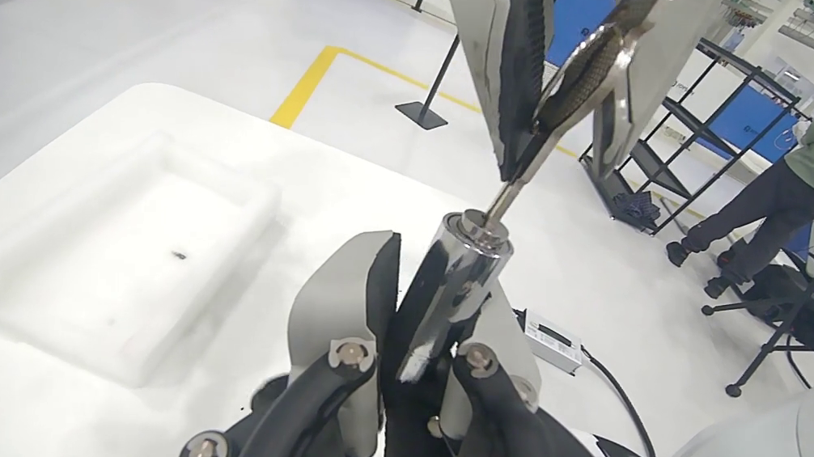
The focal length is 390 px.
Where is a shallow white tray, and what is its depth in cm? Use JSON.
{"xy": [115, 267], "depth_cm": 35.4}
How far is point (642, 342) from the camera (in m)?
1.767
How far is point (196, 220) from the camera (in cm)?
42.7
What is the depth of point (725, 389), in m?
1.753
